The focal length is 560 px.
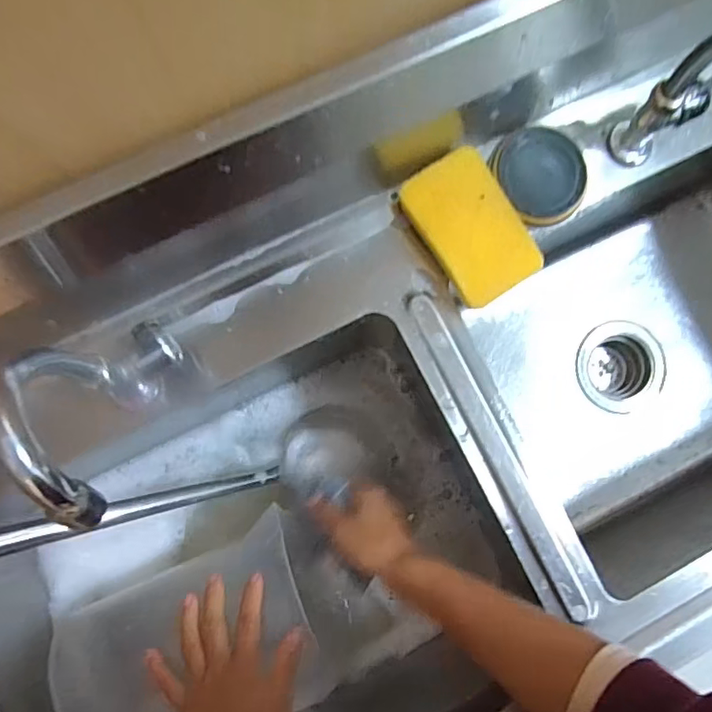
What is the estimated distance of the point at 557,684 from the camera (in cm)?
32.3

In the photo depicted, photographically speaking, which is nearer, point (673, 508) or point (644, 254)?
point (673, 508)

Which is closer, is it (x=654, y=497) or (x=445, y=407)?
(x=445, y=407)

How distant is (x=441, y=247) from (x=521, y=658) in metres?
0.302

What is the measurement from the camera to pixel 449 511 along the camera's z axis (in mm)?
580

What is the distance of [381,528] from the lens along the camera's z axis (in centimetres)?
43.6

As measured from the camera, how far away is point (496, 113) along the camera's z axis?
43.0cm

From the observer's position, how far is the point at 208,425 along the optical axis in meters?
0.609

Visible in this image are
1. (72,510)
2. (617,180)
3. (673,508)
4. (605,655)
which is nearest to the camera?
(72,510)

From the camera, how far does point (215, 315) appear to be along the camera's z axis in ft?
1.514

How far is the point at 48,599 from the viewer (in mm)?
546

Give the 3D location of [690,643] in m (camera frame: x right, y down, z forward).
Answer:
(0.282, 0.242, 0.421)

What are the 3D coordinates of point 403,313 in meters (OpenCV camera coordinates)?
(0.040, -0.033, 0.457)

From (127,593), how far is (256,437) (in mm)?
192

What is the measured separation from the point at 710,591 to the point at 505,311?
1.179 feet

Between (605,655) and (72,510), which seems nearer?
(72,510)

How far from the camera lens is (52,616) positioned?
542 mm

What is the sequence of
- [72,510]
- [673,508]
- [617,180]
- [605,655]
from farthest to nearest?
[673,508]
[617,180]
[605,655]
[72,510]

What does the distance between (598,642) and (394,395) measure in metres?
0.337

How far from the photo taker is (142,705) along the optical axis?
0.545 meters

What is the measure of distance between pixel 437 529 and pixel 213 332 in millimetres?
308

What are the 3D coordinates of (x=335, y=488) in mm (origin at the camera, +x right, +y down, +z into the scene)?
(-17, 120, 501)

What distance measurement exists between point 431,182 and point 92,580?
1.632 feet
